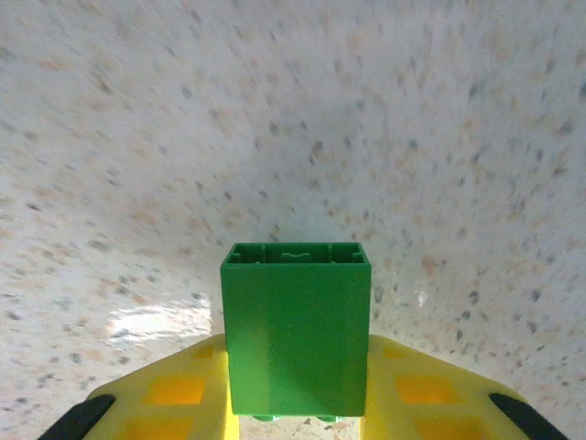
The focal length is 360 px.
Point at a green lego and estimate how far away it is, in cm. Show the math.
Pixel: (296, 298)
Edges: (296, 243), (296, 414)
Apparent size = 414 − 243 = 171 px
True size ≈ 3.9 cm
Depth = focal length × true size ÷ apparent size = 360 × 3.9 ÷ 171 = 8.2 cm
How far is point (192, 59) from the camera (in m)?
0.093
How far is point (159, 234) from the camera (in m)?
0.103
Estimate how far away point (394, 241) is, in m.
0.102
